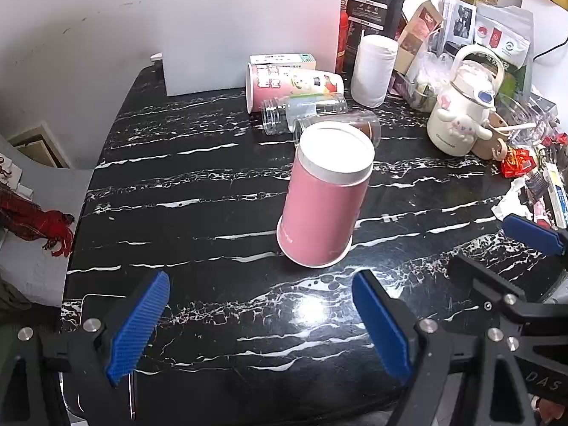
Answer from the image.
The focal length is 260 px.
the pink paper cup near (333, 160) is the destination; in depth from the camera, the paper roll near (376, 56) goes closer
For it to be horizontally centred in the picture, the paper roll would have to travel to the left.
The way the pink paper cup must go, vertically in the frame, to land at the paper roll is up.
